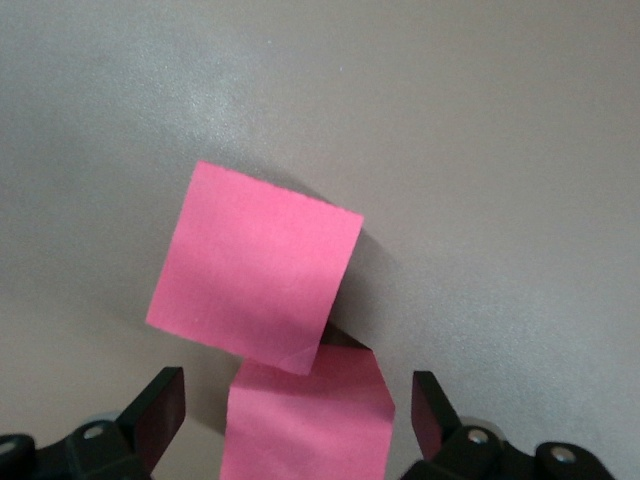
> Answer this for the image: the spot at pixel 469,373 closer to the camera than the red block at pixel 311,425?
no
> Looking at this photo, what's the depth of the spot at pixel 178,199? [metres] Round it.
around 0.19 metres
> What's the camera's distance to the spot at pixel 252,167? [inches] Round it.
around 7 inches
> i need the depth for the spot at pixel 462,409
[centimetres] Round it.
around 20 centimetres
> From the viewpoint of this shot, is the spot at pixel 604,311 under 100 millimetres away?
no
